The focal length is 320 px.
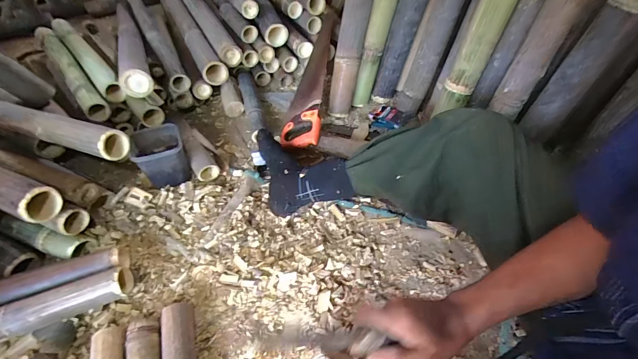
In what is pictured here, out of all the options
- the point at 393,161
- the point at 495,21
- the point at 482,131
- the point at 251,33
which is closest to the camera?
the point at 482,131

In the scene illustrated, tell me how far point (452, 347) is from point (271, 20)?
0.973 m

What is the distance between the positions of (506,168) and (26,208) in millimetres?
827

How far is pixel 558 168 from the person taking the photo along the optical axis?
1.414ft

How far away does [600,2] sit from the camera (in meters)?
0.556

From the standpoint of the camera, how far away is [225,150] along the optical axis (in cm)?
88.0

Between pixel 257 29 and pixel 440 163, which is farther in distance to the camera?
pixel 257 29

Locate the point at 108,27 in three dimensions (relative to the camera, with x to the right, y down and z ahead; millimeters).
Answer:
(-927, -668, 1396)

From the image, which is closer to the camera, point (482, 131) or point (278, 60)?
point (482, 131)

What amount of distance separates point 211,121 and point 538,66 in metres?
0.848

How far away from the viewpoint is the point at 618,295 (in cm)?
27.1

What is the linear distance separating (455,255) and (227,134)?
2.257 ft

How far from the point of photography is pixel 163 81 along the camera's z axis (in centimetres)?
101.4

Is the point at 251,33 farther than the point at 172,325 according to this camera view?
Yes

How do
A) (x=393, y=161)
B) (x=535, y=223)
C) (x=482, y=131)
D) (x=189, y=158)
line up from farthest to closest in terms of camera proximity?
1. (x=189, y=158)
2. (x=393, y=161)
3. (x=482, y=131)
4. (x=535, y=223)

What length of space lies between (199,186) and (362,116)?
1.660 ft

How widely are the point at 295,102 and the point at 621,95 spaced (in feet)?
2.320

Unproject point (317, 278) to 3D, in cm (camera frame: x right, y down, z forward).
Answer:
(-0.2, 19.3, 61.9)

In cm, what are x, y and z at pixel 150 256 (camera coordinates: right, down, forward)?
(-35.7, 16.4, 67.2)

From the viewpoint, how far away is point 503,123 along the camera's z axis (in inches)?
20.41

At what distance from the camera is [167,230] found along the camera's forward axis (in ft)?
2.324

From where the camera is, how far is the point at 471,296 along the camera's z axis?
0.394 meters

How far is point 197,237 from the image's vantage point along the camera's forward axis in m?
0.693
